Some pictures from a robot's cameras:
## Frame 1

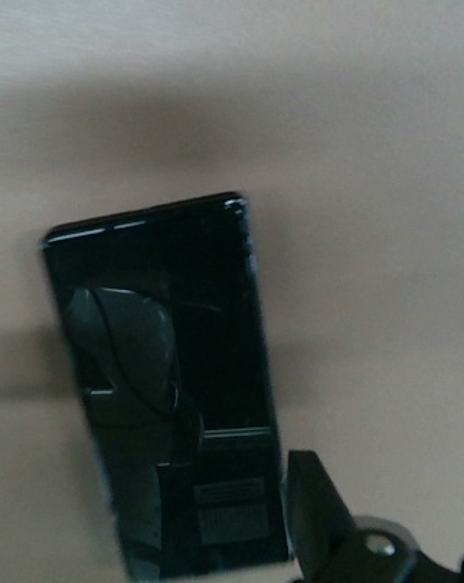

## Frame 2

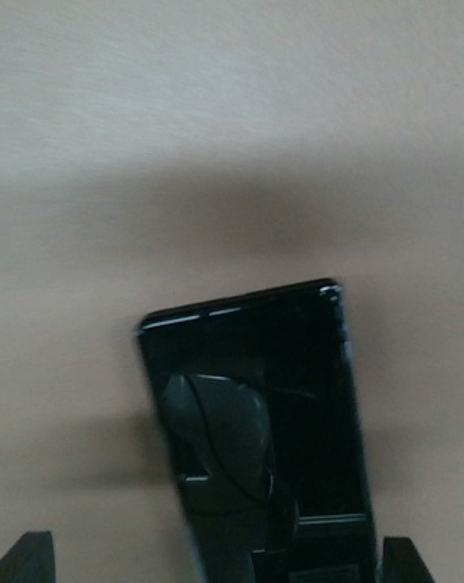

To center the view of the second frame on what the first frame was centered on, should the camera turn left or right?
right

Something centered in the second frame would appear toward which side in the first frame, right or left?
left

